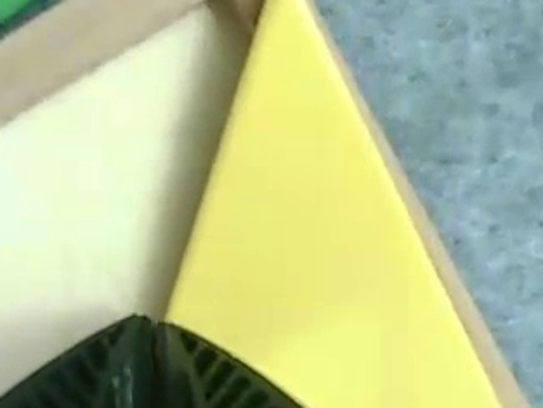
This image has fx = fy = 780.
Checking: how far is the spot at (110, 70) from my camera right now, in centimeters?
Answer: Somewhere near 11.7cm.
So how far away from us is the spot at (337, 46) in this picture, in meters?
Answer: Its depth is about 0.124m.
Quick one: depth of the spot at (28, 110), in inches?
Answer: About 4.6in from the camera.
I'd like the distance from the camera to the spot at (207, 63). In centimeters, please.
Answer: Somewhere near 12.0cm.
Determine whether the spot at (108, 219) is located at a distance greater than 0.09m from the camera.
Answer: Yes.
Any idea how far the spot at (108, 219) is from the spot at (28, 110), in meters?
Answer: Best guess: 0.021m.
